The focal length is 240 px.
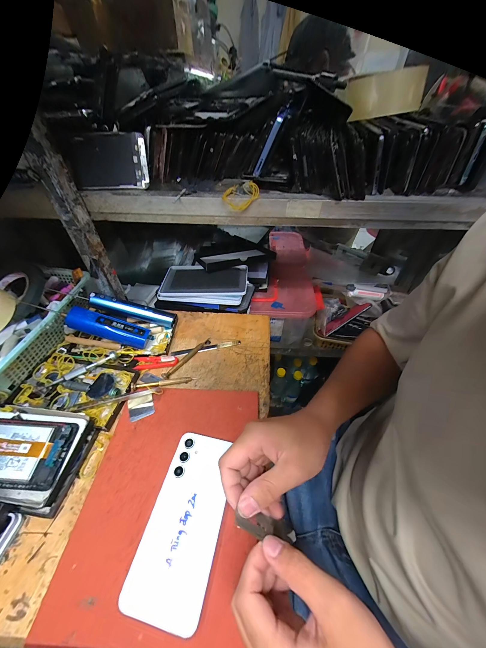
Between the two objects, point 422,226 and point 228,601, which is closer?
point 228,601

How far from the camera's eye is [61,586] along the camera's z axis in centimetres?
23.0

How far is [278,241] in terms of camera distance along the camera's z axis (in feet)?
2.311

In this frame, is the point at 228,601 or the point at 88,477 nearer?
the point at 228,601

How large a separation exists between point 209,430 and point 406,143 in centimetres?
45.2

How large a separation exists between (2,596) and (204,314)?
1.362ft

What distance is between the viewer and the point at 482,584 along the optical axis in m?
0.194

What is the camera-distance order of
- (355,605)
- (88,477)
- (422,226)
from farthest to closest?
1. (422,226)
2. (88,477)
3. (355,605)

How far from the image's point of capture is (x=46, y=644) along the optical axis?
0.205m

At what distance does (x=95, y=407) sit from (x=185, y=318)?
0.216 meters

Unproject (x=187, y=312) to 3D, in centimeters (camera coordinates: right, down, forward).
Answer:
(-11.6, -2.4, 49.4)

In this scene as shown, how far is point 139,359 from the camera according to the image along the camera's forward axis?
1.334 feet

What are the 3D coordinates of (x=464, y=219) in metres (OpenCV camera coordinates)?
(0.302, -0.143, 0.322)

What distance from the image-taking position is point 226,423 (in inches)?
13.03

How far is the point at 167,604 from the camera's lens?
21.4 centimetres

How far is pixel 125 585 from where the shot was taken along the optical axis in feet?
0.736

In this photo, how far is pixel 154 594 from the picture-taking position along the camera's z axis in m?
0.218

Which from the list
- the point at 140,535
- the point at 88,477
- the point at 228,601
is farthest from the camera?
the point at 88,477

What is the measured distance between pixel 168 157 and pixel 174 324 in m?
0.270

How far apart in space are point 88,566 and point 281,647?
0.202 metres

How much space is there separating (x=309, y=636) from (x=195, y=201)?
1.457 feet

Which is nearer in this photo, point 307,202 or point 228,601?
point 228,601

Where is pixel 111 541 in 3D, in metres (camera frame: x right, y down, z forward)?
(-0.140, 0.232, 0.251)
